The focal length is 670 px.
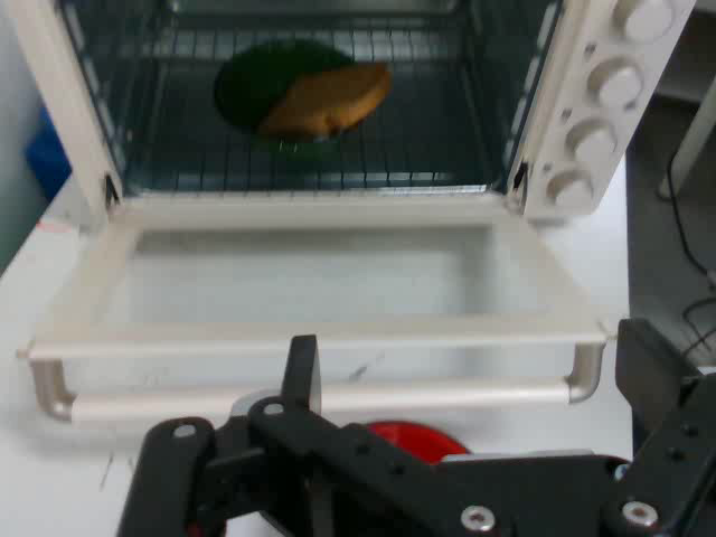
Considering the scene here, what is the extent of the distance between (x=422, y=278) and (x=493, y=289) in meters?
0.07

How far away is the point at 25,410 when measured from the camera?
57.3 cm

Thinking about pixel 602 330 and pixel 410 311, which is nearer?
pixel 602 330

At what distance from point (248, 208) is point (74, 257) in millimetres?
182

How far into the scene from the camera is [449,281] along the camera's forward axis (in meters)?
0.67

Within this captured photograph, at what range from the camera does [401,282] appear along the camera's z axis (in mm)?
667

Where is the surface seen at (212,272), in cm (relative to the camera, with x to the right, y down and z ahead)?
(-14.4, 0.5, 66.7)

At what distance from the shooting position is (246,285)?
658 millimetres

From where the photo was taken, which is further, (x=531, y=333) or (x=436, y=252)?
(x=436, y=252)

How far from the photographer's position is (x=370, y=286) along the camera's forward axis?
2.171 feet

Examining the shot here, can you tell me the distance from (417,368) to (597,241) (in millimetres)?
254

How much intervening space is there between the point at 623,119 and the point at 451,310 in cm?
22.6

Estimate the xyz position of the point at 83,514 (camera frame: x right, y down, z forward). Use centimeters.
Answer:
(-21.1, 18.9, 52.4)

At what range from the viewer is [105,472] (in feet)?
1.78

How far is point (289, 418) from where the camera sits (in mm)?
132

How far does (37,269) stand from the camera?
0.66 metres

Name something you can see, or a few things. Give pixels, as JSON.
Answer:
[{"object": "bowl", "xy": [407, 440]}, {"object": "dark green plate", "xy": [273, 82]}]
